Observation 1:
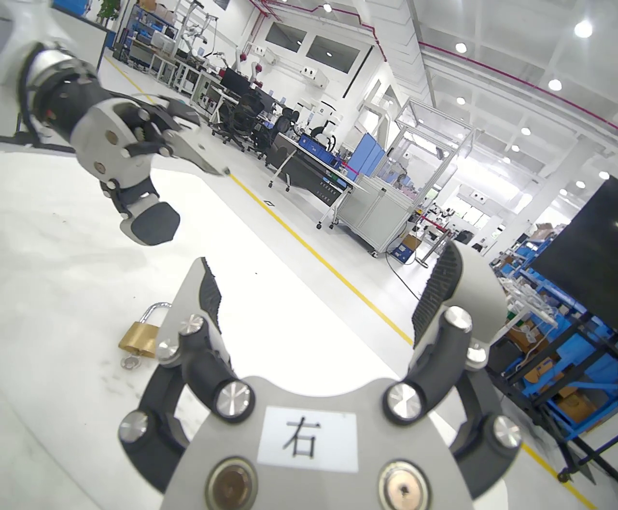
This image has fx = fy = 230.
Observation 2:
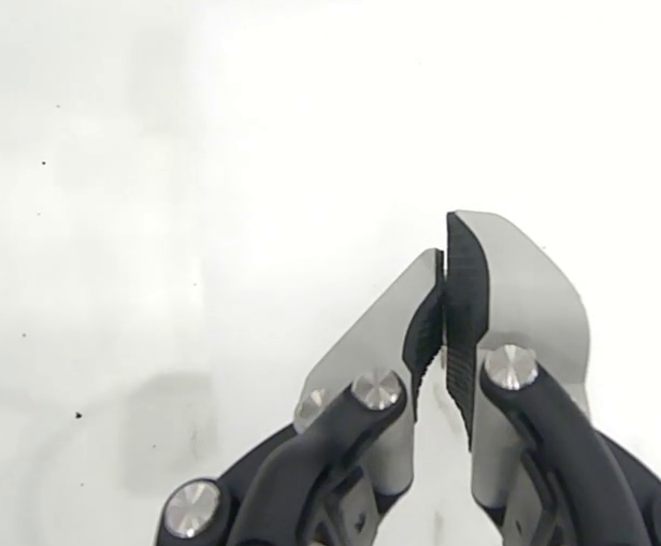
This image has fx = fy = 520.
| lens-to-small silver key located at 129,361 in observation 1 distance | 0.2 m |
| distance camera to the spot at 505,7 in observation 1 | 3.8 m |
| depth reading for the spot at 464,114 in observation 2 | 0.2 m |
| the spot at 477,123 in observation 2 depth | 0.2 m |
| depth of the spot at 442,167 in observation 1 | 2.8 m |
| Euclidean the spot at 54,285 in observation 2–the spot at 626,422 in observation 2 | 0.2 m |
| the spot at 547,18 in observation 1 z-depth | 3.5 m |
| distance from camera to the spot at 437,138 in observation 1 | 2.8 m |
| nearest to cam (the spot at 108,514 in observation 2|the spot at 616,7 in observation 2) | the spot at 108,514 in observation 2 |
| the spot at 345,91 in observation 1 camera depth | 6.6 m |
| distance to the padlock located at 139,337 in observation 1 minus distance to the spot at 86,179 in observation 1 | -0.2 m |
